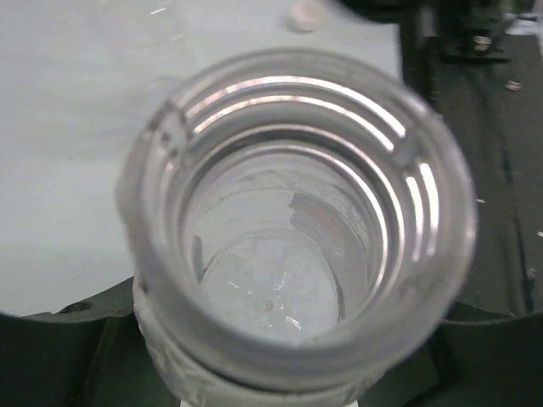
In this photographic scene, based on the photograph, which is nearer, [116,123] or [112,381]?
[112,381]

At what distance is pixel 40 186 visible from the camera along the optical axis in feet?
0.99

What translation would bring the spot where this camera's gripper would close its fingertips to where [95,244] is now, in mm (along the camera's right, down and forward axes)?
(-152, 16, 134)

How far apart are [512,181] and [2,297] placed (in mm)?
450

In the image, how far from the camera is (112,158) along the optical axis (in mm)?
310

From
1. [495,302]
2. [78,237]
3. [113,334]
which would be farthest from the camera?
[78,237]

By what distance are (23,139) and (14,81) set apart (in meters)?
0.07

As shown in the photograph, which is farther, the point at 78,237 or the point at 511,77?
the point at 511,77

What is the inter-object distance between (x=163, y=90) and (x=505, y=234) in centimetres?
34.5

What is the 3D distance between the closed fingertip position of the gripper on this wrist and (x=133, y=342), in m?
0.09

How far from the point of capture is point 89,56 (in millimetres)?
348

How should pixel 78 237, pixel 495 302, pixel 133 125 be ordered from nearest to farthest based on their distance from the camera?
pixel 495 302 → pixel 78 237 → pixel 133 125

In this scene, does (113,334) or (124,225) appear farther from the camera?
(124,225)

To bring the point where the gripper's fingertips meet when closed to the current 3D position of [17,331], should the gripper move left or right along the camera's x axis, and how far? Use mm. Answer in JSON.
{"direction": "left", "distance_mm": 26}

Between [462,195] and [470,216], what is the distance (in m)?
0.02

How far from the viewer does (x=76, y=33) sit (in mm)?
358

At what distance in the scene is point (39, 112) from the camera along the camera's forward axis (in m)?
0.33

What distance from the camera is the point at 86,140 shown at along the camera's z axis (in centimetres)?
31.6

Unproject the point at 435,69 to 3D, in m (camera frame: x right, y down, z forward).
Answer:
(0.166, -0.141, 0.339)

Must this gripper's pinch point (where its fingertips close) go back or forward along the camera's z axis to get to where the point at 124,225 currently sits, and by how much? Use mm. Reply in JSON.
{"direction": "forward", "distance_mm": 140}

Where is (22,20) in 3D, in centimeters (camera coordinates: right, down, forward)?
(-27.8, -20.5, 36.3)

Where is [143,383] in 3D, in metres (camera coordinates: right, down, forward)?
(-0.026, 0.035, 0.065)

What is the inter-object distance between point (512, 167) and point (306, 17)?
0.25 metres

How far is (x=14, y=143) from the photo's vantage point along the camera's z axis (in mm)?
315

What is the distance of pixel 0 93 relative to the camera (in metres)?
0.33

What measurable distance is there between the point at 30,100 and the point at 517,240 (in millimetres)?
476

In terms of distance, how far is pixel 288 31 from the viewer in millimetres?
356
